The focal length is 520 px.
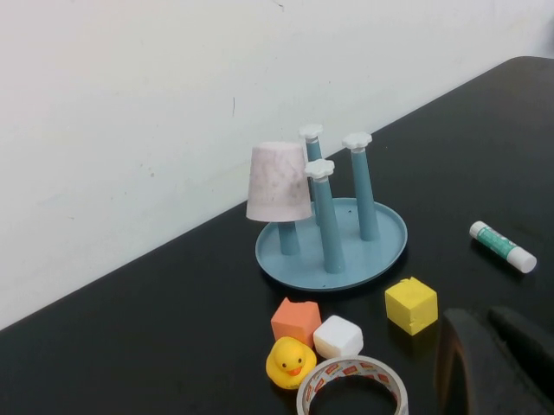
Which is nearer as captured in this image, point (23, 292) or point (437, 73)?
point (23, 292)

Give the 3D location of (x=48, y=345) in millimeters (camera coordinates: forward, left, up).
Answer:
(612, 266, -153)

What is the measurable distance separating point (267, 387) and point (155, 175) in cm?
36.2

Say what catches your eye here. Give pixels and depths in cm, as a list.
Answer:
- cup (277, 181): 58.8 cm
- stand (381, 251): 64.1 cm

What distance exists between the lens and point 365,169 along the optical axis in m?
0.614

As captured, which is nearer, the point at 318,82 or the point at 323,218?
the point at 323,218

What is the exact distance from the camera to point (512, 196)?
0.699 m

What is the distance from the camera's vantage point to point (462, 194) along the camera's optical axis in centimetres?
72.6

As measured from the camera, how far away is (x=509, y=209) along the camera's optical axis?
67.6 cm

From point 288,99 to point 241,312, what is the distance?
0.375 m

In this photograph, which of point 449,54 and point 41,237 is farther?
point 449,54

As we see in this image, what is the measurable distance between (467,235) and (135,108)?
1.473ft

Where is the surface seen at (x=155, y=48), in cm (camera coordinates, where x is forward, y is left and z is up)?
(68.0, 15.9, 21.1)

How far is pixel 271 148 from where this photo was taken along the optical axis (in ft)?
1.927

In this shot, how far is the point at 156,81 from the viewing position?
694 millimetres

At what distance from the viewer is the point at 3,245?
652 mm

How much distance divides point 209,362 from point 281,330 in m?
0.087

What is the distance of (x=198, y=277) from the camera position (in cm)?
67.8
